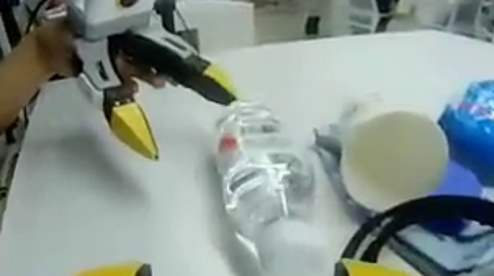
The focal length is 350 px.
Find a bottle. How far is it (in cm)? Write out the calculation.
Location: (267, 172)
Opposite edges: (225, 200), (314, 183)
Span in pixels = sqrt((314 - 225)^2 + (200 - 183)^2) = 91 px
Physical span: about 5.1 cm
Distance = focal length * physical span / span in pixels = 350 * 5.1 / 91 = 19.6 cm
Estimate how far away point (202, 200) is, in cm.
25.9
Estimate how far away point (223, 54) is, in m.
0.73
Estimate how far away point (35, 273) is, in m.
0.18
